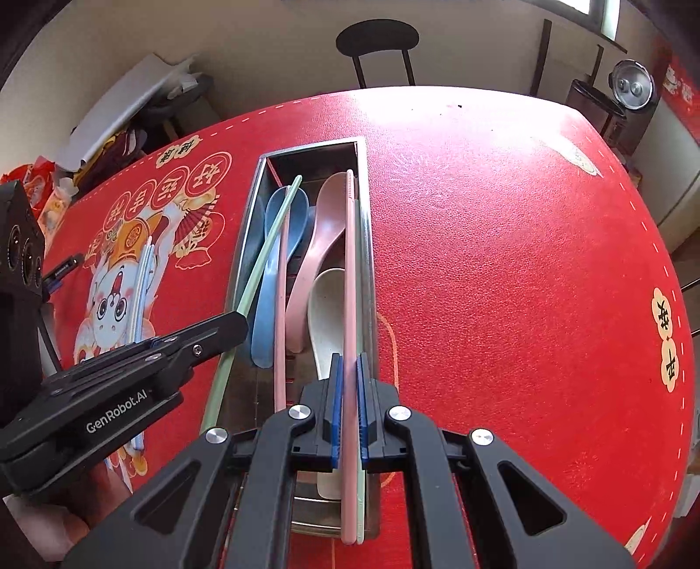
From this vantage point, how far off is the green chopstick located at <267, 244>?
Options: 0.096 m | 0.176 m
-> 0.176 m
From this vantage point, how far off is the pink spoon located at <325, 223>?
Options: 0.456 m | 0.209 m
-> 0.209 m
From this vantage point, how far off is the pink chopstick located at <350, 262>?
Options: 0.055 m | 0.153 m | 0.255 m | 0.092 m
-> 0.153 m
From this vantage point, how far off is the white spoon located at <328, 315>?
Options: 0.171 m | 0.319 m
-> 0.171 m
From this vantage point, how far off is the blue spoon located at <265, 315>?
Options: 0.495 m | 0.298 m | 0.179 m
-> 0.179 m
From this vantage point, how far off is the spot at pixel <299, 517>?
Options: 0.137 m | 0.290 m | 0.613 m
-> 0.137 m
